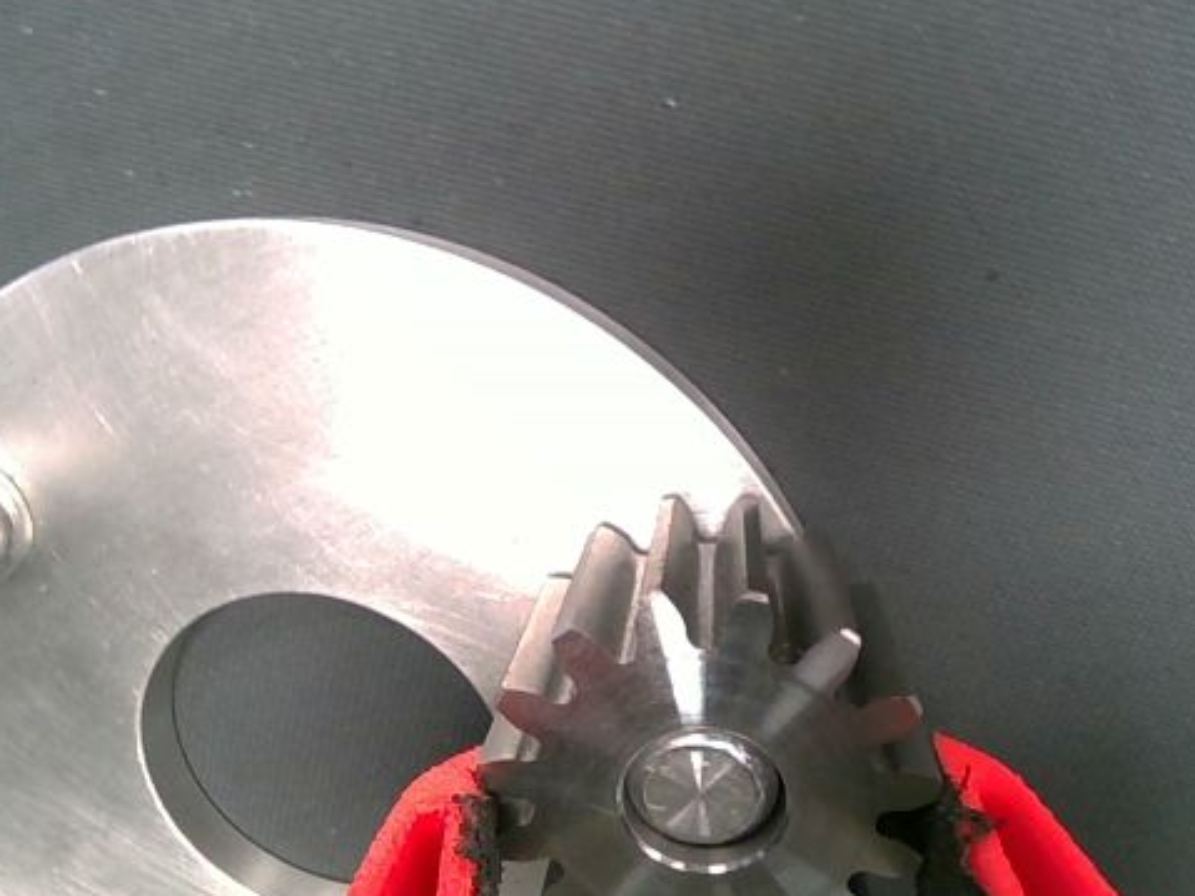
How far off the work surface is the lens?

4.3 inches

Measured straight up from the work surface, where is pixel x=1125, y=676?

0.0 inches

